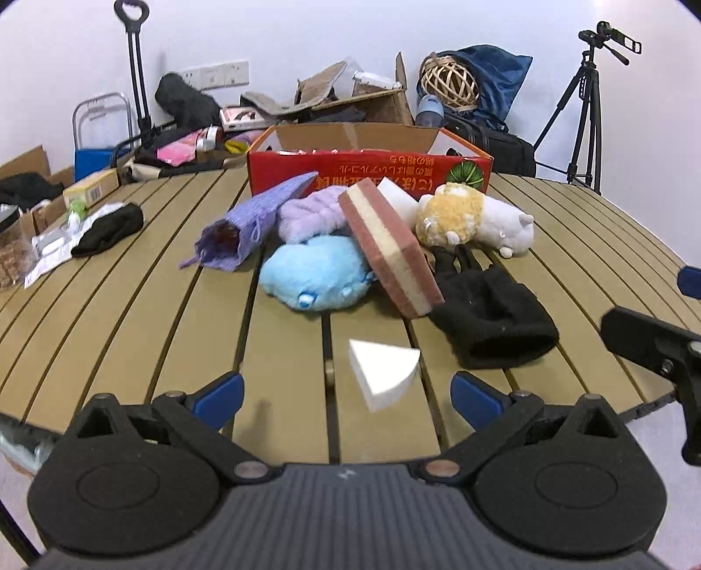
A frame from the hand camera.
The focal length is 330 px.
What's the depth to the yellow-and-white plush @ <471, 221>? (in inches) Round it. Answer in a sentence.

I'd say 12 inches.

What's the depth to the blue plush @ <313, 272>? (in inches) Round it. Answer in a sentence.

I'd say 9 inches.

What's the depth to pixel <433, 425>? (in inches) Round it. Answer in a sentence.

I'd say 7 inches.

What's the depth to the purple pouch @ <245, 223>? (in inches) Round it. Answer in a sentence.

I'd say 10 inches.

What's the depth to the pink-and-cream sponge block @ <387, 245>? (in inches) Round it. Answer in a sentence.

I'd say 8 inches.

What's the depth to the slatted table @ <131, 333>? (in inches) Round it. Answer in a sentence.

I'd say 9 inches.

